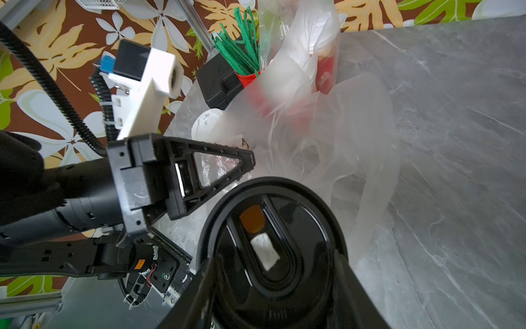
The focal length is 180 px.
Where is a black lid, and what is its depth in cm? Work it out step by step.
Position in the image: (271, 215)
Endpoints: (197, 252), (346, 252)
Apparent span = 346 − 197 = 149 px
Physical span ≈ 7.8 cm
Distance = focal length × physical span ÷ apparent span = 180 × 7.8 ÷ 149 = 9.4 cm
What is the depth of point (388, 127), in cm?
39.7
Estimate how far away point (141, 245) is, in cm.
46.3
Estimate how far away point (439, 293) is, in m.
0.275
